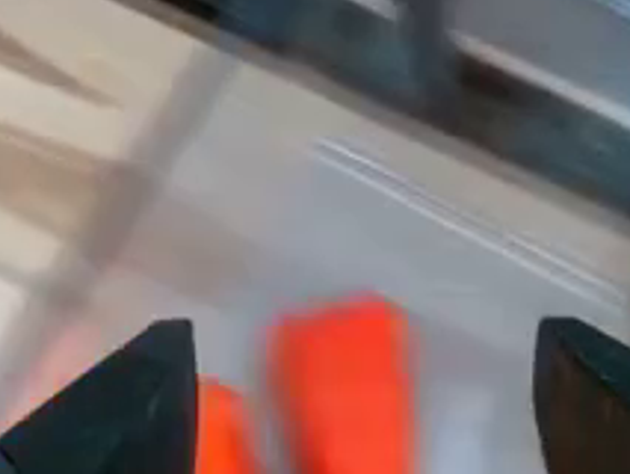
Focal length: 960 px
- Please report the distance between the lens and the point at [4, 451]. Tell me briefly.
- The point at [4, 451] has a depth from the camera of 7.2 centimeters.
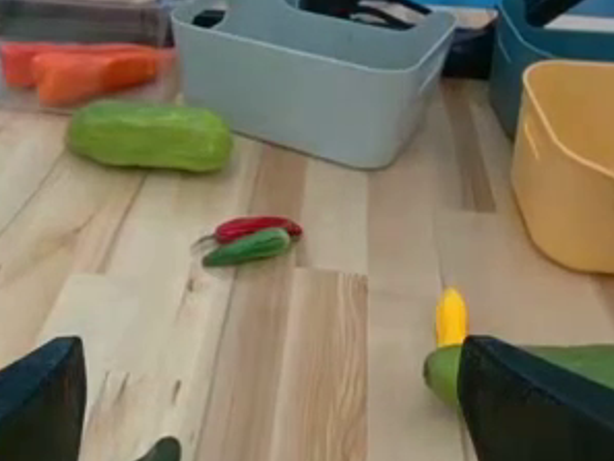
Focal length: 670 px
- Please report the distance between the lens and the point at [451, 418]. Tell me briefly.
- The point at [451, 418] has a depth from the camera of 33.1 centimeters.
